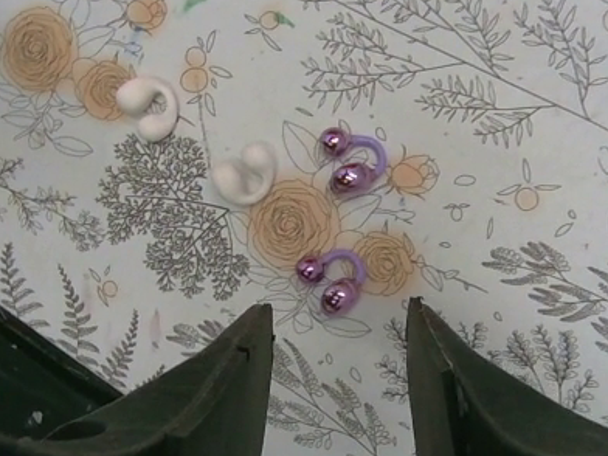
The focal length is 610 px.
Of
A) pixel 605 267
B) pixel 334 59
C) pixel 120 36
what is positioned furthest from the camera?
pixel 120 36

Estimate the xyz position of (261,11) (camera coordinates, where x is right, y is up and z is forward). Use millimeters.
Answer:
(-18, 93, 266)

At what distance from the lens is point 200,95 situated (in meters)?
0.27

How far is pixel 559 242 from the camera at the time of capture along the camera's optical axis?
0.776 feet

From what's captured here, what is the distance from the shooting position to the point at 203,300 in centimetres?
27.4

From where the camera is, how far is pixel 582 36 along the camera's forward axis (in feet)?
0.77

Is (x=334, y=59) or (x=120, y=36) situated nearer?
(x=334, y=59)

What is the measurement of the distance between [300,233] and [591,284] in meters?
0.12

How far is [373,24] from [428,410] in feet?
0.62

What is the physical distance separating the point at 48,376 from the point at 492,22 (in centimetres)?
25.6

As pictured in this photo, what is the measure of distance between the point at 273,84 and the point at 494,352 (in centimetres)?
14.6

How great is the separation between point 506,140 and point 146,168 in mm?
157

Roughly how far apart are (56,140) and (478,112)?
0.19m

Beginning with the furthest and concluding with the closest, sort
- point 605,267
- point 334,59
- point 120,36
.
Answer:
point 120,36 → point 334,59 → point 605,267

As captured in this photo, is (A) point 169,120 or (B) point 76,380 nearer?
(A) point 169,120

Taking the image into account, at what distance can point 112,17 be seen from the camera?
0.28 m

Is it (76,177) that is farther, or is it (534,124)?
(76,177)

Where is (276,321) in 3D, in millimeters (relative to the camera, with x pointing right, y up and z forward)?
(-11, -41, 265)

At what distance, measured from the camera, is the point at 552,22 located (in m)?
0.24

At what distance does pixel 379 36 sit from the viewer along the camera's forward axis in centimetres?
25.4

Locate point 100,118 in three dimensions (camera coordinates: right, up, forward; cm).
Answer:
(-9.3, 5.0, 28.5)

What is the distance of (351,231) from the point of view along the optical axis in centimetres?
25.7

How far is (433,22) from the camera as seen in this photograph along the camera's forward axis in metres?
0.25
